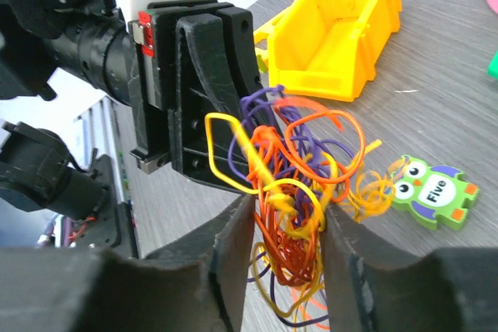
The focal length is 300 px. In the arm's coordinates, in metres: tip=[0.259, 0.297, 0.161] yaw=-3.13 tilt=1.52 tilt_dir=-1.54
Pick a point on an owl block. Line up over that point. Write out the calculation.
Owl block: pixel (435, 195)
Spot straight below the gripper: (351, 279)
Offset right in the image ≈ 0.083 m
Offset up in the image ≈ 0.055 m
Image right, in the arm's axes = (cos(yaw), sin(yaw)) = (cos(-3.13), sin(-3.13)) = (-1.000, -0.012)
Image up, in the arm's axes = (-sin(yaw), cos(yaw)) = (0.012, -1.000)
Move = offset right × image right + offset up × image up = 0.083 × (-1.000, -0.012) + 0.055 × (0.012, -1.000) = (-0.082, -0.056) m
Target = tip + move = (0.259, 0.297) + (-0.082, -0.056) = (0.177, 0.241) m
Length of the move = √((-0.082)² + (-0.056)²) = 0.099 m
Lined up before the move (within 0.02 m)? 0.099 ≥ 0.02, so no
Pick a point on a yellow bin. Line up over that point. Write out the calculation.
Yellow bin: pixel (327, 34)
Spot straight below the gripper: (351, 279)
Offset right in the image ≈ 0.010 m (measured parallel to the ground, though from here the point appears left of the landing spot)
Offset up in the image ≈ 0.355 m
Image right, in the arm's axes = (cos(yaw), sin(yaw)) = (cos(-3.13), sin(-3.13)) = (-1.000, -0.012)
Image up, in the arm's axes = (-sin(yaw), cos(yaw)) = (0.012, -1.000)
Move = offset right × image right + offset up × image up = 0.010 × (-1.000, -0.012) + 0.355 × (0.012, -1.000) = (-0.006, -0.355) m
Target = tip + move = (0.259, 0.297) + (-0.006, -0.355) = (0.253, -0.058) m
Length of the move = √((-0.006)² + (-0.355)²) = 0.355 m
Lined up before the move (within 0.02 m)? 0.355 ≥ 0.02, so no
